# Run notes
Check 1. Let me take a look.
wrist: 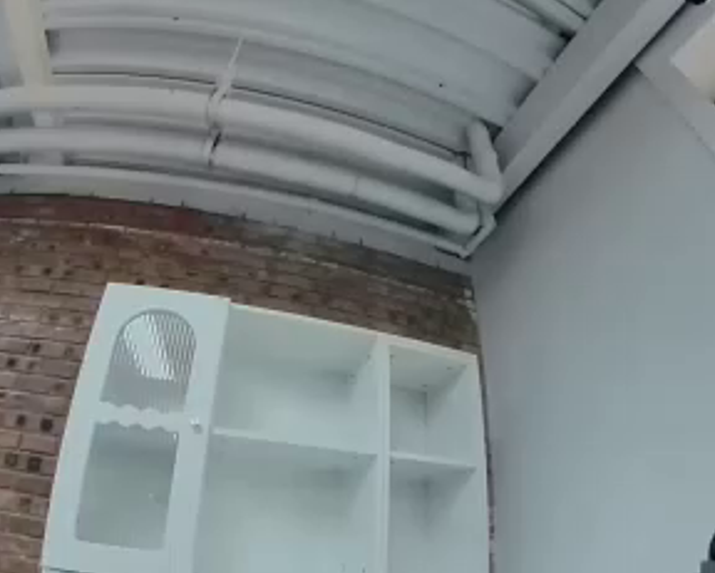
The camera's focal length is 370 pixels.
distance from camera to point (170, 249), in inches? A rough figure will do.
50

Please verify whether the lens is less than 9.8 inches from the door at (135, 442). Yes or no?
no

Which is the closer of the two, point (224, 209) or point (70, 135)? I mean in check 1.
point (70, 135)

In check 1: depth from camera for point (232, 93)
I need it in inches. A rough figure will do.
57

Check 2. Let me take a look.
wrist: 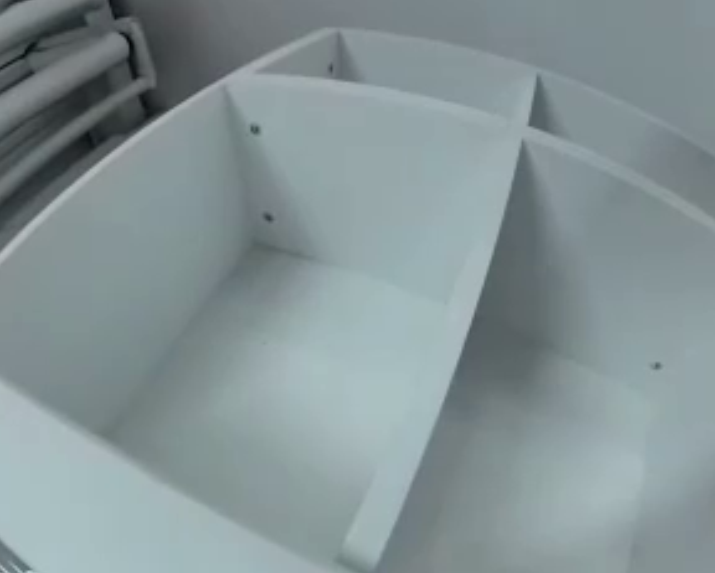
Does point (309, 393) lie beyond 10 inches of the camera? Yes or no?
yes

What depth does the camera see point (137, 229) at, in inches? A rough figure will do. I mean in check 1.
50

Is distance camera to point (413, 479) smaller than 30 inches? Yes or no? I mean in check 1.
no

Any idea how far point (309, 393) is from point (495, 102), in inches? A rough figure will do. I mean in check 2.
20

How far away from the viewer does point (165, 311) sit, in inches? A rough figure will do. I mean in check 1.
31

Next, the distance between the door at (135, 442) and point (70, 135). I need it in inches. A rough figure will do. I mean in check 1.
43

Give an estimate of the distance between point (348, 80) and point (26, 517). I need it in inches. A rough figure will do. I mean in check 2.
28

